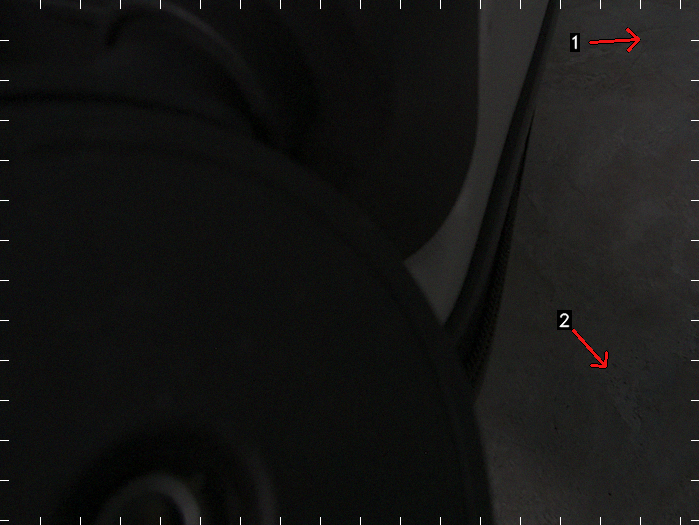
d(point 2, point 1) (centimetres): 26.0
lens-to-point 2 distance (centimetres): 24.2
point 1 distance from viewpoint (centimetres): 35.9
